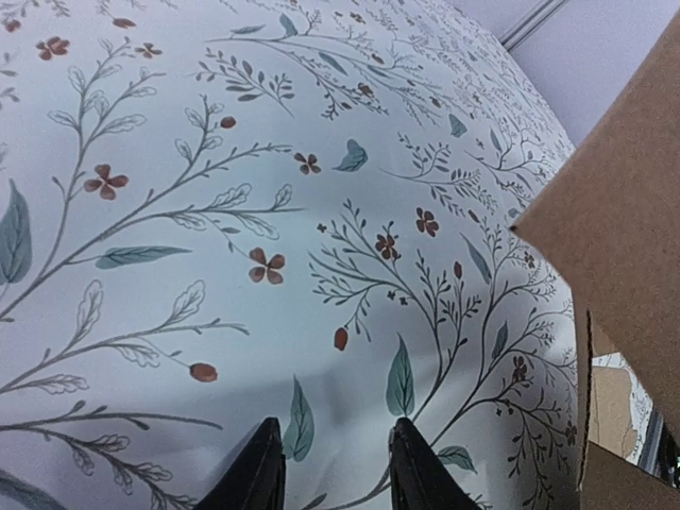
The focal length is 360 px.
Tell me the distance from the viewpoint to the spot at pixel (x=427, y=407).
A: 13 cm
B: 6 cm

A: 13 cm

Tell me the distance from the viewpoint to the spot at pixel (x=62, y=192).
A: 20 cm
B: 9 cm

B: 9 cm

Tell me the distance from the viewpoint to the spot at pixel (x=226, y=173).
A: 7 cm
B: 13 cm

B: 13 cm

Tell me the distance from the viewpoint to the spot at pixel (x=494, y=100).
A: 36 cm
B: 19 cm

A: 36 cm

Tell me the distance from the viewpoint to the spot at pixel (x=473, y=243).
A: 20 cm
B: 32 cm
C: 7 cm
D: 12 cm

A: 20 cm

